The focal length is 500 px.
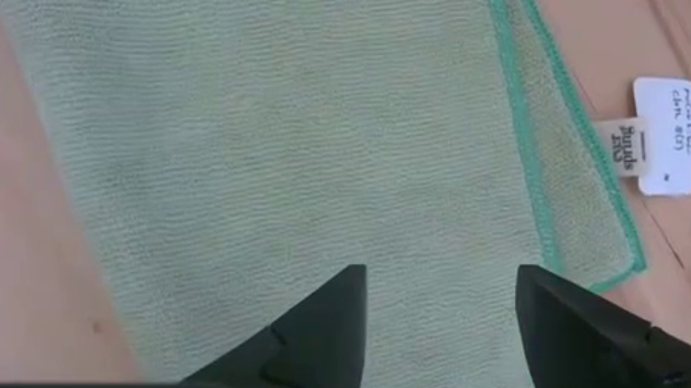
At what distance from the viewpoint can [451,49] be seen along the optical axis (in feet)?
0.616

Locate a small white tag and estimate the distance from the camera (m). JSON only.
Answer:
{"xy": [667, 138], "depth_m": 0.197}

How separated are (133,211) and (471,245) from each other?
123 millimetres

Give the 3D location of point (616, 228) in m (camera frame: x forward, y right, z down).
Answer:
(0.196, 0.115, 0.015)

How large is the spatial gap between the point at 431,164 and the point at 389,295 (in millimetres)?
53

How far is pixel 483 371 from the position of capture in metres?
0.191

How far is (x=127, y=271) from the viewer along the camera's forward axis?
6.96 inches

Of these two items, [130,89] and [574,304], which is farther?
[130,89]

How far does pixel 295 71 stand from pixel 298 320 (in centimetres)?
12.4

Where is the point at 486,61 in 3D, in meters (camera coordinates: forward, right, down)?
(0.189, 0.056, -0.052)

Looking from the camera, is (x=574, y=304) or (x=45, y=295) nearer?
(x=574, y=304)

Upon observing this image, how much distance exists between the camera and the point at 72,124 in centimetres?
17.4

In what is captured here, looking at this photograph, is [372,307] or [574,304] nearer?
[574,304]

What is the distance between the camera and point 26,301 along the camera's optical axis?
17.4 cm

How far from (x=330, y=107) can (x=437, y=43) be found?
4.9cm

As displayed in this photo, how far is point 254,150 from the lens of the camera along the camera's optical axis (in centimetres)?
18.0

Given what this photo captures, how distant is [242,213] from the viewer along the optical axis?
0.180 meters

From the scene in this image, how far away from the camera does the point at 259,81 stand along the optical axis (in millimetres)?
180
